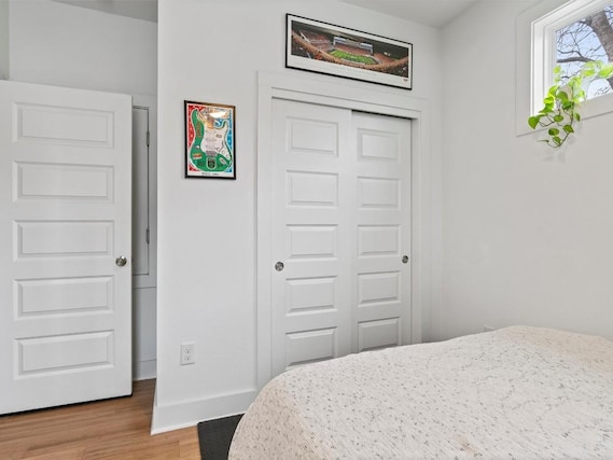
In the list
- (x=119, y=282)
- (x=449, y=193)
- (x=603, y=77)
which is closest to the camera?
(x=603, y=77)

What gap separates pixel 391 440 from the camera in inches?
28.9

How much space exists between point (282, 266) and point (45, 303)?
59.7 inches

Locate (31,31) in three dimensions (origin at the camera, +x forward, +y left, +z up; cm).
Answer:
(204, 183, 132)

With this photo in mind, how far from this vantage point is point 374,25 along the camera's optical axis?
91.9 inches

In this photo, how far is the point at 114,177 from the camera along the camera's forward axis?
6.82ft

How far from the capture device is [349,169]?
2.30 meters

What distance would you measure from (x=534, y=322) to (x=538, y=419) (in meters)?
1.34

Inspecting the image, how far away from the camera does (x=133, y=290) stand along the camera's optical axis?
231cm

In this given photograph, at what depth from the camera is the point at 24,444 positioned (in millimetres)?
1606

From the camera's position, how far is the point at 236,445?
1037mm

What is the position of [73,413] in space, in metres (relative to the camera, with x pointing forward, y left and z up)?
(1.90, 1.44, -1.13)

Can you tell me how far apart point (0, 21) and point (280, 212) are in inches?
83.2

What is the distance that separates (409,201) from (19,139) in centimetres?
270

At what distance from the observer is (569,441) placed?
754 millimetres

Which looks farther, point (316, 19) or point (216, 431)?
point (316, 19)

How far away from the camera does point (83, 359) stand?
202cm

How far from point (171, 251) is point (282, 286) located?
2.40 feet

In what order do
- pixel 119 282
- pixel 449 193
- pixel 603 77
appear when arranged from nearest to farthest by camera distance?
1. pixel 603 77
2. pixel 119 282
3. pixel 449 193

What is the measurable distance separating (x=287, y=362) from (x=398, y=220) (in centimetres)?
135

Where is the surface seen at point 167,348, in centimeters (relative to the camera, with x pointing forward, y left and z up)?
(180, 81, -68)

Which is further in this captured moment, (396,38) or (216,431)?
(396,38)
